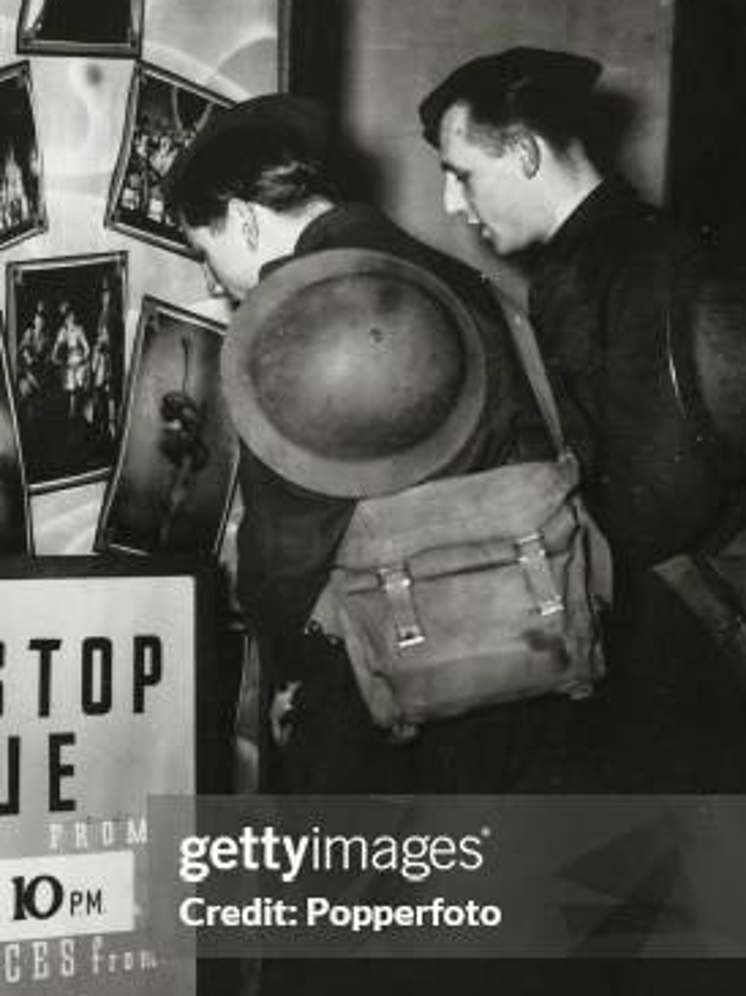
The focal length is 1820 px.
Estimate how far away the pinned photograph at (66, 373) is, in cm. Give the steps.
Edge pixels: (66, 257), (66, 487)
Real span ~ 32.8 cm
Apparent span = 487 - 257 = 230 px
Distance = focal length * real span / apparent span = 1820 * 32.8 / 230 = 259.5 cm
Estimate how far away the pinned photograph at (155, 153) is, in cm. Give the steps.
Edge pixels: (183, 78), (138, 240)
Real span ~ 23.7 cm
Apparent span = sqrt((183 - 138)**2 + (240 - 78)**2) = 168 px
Distance = focal length * real span / apparent span = 1820 * 23.7 / 168 = 256.8 cm
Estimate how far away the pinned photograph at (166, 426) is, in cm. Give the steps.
Edge pixels: (203, 315), (156, 556)
Real span ~ 35.4 cm
Apparent span = sqrt((203 - 156)**2 + (556 - 315)**2) = 246 px
Distance = focal length * real span / apparent span = 1820 * 35.4 / 246 = 261.9 cm
